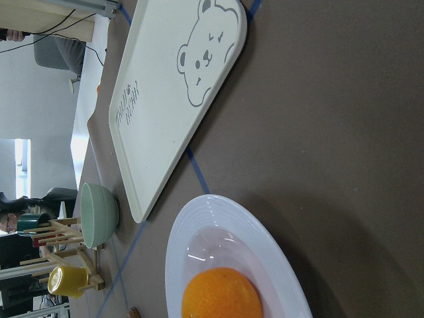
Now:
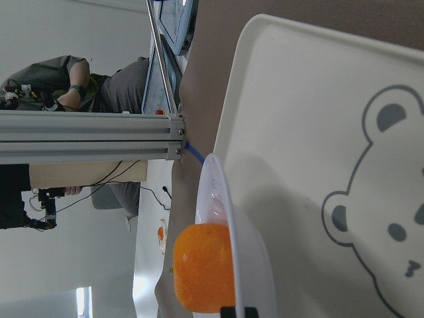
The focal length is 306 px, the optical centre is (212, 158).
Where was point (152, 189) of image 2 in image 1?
[96, 50]
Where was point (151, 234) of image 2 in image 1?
[91, 90]
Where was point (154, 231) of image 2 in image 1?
[93, 88]
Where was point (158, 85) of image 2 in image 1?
out of view
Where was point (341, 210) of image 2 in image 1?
[184, 54]
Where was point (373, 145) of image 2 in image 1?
[199, 19]
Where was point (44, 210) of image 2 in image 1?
out of view
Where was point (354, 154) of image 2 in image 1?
[193, 24]
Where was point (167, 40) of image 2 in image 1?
out of view
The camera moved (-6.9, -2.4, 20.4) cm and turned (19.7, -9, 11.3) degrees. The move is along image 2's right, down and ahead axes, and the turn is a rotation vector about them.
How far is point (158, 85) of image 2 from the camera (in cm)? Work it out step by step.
In image 1: out of view, so can't triangulate
Depth by eye ≈ 87.3 cm
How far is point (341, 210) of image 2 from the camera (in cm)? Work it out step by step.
In image 1: (184, 54)
Lens distortion: small
Corrected for the turn = (184, 54) rotated by (-19.7, 9, -11.3) degrees = (224, 165)
Shift in x = 224 - 341 = -117 px
Pixels from centre = 224 - 212 = 12 px
Depth = (focal length × move right - pixels from centre × move ahead) / shift = (306 × (-6.9) - 12 × 20.4) / (-117) = (-2111.4 - 244.8) / (-117) = -2356.2 / (-117) = 20.1 cm
